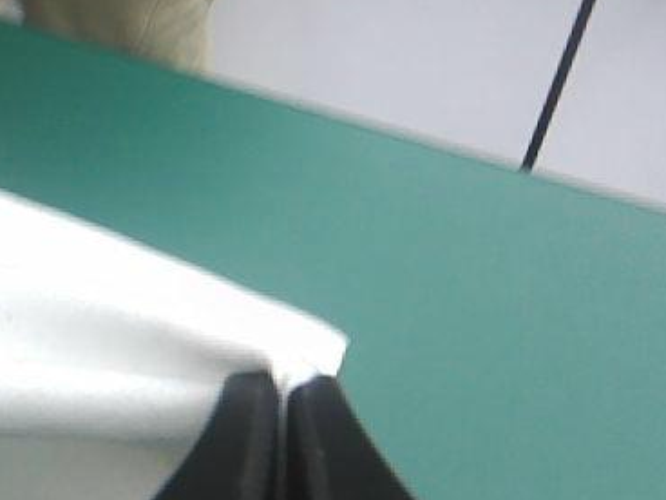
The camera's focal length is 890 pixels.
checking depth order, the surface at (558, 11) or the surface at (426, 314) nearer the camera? The surface at (426, 314)
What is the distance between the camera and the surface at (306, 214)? Roughly 43.6 centimeters
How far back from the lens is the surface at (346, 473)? Roughly 9.3 centimeters
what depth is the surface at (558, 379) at Roughly 41.0 centimeters
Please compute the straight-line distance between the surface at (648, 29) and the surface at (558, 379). Roughly 175.9 centimeters
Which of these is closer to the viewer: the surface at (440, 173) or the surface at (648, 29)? The surface at (440, 173)
